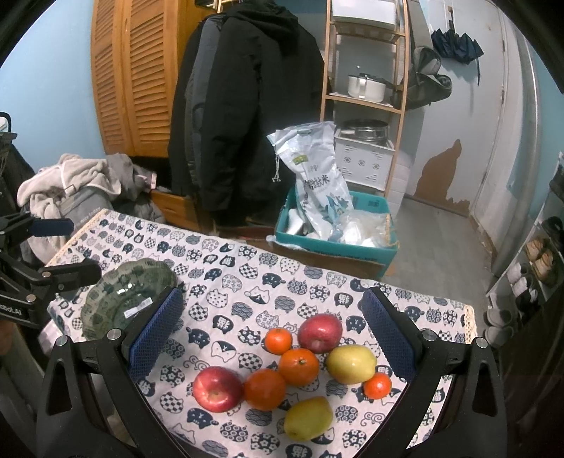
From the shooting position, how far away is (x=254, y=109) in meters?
0.579

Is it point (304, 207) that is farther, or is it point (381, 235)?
point (304, 207)

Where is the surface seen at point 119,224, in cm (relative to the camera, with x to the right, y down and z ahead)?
(-49.9, -1.3, 58.4)

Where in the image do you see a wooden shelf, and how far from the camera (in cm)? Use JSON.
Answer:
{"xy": [365, 103], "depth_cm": 61.4}

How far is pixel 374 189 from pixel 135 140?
1113 millimetres

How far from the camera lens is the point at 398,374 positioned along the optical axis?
0.062 m

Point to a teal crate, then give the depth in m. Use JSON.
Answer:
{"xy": [334, 246], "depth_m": 0.564}

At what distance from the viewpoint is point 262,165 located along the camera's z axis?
27.44 inches

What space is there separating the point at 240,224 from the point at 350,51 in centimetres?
98.6

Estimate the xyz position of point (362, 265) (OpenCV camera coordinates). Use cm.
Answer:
(25.6, 10.7, 57.8)

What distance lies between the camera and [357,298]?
397 millimetres

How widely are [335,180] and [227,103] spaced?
41.7 cm

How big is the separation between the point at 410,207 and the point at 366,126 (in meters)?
0.921

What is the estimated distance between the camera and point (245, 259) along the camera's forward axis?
47.4 cm

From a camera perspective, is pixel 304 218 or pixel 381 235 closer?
pixel 381 235

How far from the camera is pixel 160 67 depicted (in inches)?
23.34

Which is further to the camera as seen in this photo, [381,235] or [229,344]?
[381,235]

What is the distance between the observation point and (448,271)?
0.888 m

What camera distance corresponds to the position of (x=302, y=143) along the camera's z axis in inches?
23.16
